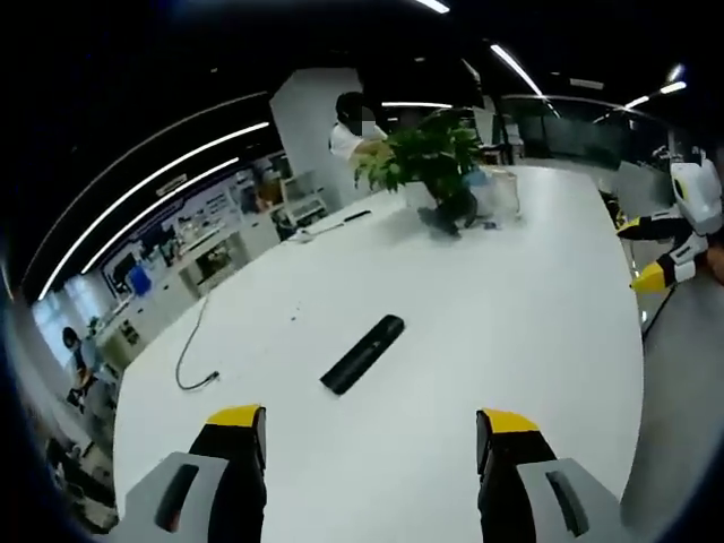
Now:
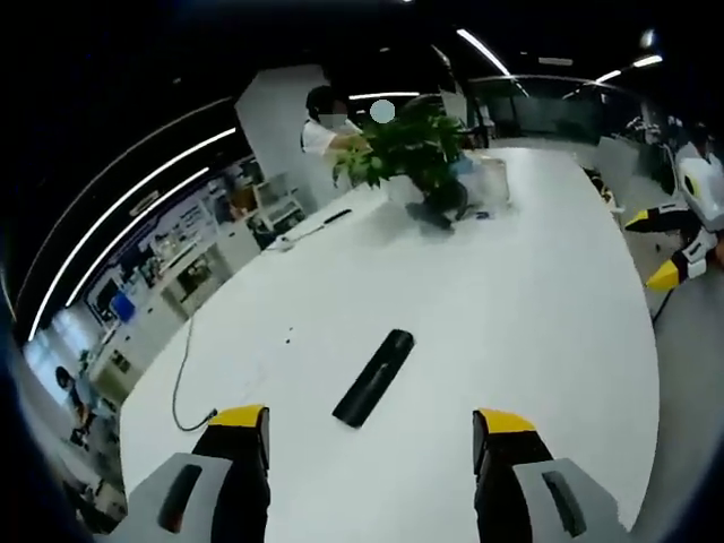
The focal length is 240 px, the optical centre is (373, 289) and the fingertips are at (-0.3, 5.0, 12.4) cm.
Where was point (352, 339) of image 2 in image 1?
[350, 321]
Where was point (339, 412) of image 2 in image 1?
[327, 380]
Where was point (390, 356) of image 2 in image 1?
[381, 337]
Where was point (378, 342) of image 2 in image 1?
[372, 324]
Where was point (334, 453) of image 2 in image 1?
[324, 426]
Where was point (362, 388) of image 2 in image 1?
[351, 362]
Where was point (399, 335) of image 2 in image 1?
[392, 320]
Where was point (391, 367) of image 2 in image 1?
[381, 346]
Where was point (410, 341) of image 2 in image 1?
[401, 326]
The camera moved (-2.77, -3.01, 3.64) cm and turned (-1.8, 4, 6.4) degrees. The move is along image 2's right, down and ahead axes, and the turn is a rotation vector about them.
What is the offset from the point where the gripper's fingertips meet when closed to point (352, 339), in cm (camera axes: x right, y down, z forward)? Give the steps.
Same point in image 1: (350, 321)
Lens distortion: small
With the camera's turn undone = (350, 321) rotated by (1.8, -4, -6.4) degrees = (336, 317)
Shift in y = 317 - 339 = -22 px
Pixels from centre = 317 - 289 = 28 px
Depth = (focal length * move down - pixels from centre * move ahead) / shift = (240 * (-3.01) - 28 * 3.64) / (-22) = (-722.4 - 101.92) / (-22) = -824.32 / (-22) = 37.5 cm
Right of the camera ≈ -3.4 cm
Down from the camera ≈ 8.1 cm
Offset = (right, down, depth) - fingertips = (-3.4, 8.1, 37.5) - (-0.3, 5.0, 12.4) = (-3.1, 3.1, 25.1) cm
Between the fingers? no
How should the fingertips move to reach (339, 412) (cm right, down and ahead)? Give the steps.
Same point in image 1: (327, 380)
Lens distortion: too large to triangulate
Depth by eye ≈ 27.0 cm
Right of the camera ≈ -4.3 cm
Down from the camera ≈ 15.4 cm
Offset = (right, down, depth) - fingertips = (-4.3, 15.4, 27.0) - (-0.3, 5.0, 12.4) = (-4.0, 10.4, 14.6) cm
Between the fingers? no
